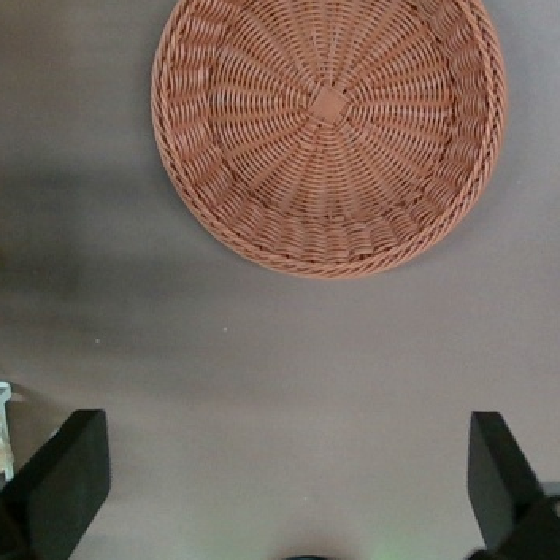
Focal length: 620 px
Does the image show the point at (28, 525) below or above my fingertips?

below

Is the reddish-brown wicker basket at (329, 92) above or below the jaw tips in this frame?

above

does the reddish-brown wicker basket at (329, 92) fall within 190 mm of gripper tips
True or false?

false

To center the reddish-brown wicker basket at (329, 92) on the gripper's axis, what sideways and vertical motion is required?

right 6 mm, then up 103 mm

